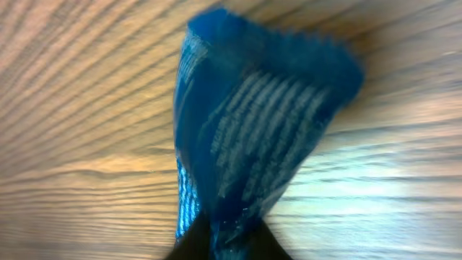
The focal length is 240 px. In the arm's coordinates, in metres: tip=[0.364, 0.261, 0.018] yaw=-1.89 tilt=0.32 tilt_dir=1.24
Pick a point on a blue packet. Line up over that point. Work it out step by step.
Blue packet: at (268, 81)
Where the gripper would land: (245, 178)
Offset right in the image: about 0.012 m
Offset up in the image: about 0.055 m
Image right, in the arm's axes = (cos(yaw), sin(yaw)) = (cos(-1.89), sin(-1.89)) = (-0.314, -0.949)
Image up, in the arm's axes = (-sin(yaw), cos(yaw)) = (0.949, -0.314)
Move = offset right * image right + offset up * image up = 0.012 * (-0.314, -0.949) + 0.055 * (0.949, -0.314) = (0.048, -0.029) m
Goal = tip + move = (0.364, 0.261) + (0.048, -0.029) = (0.412, 0.232) m
Length of the move = sqrt(0.048^2 + (-0.029)^2) = 0.056 m
Lined up already (within 0.02 m)? 0.056 >= 0.02, so no
